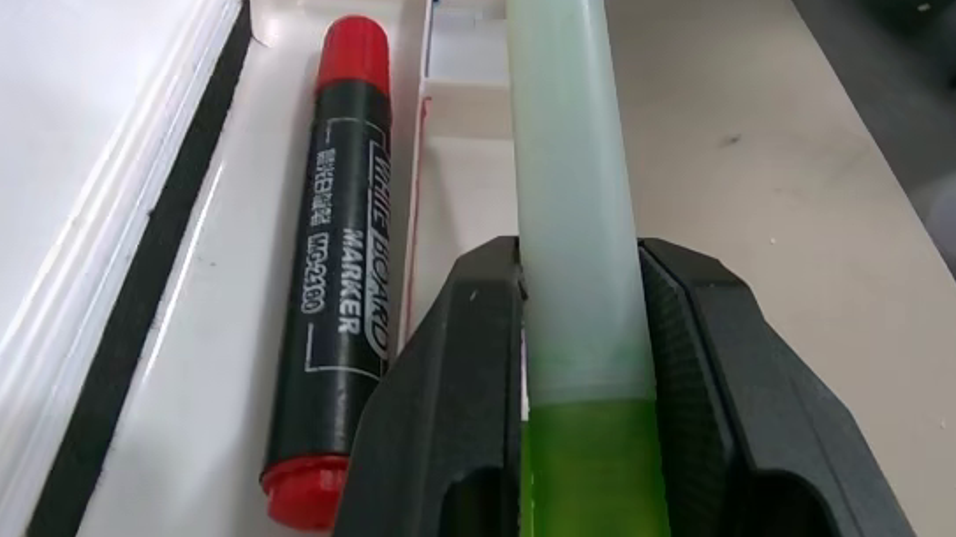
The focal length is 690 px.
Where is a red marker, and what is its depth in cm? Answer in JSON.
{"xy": [328, 321], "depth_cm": 11.7}
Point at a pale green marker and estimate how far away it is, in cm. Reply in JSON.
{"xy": [567, 199], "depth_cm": 9.2}
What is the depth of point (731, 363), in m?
0.07
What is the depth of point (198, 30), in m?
0.17
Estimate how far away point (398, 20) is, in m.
0.20
